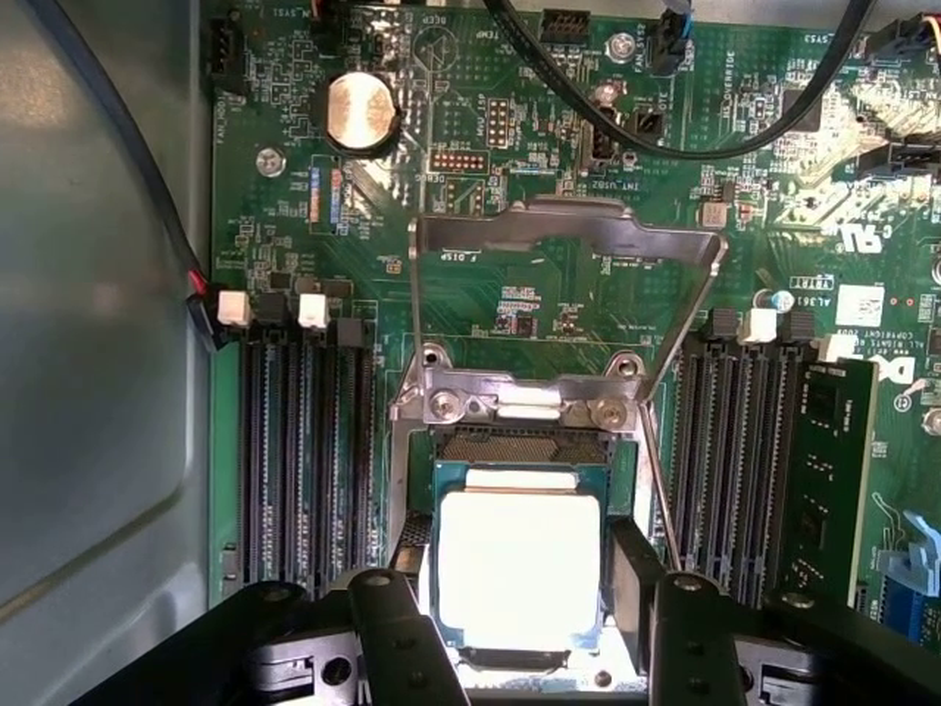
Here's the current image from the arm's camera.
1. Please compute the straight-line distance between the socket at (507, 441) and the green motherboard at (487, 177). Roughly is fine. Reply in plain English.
That's roughly 7 cm.
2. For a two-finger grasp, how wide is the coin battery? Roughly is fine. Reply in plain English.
Maybe 2 cm.
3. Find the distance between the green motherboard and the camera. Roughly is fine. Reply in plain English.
I'd estimate 16 cm.
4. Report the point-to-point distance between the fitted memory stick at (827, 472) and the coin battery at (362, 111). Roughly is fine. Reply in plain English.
Just about 15 cm.
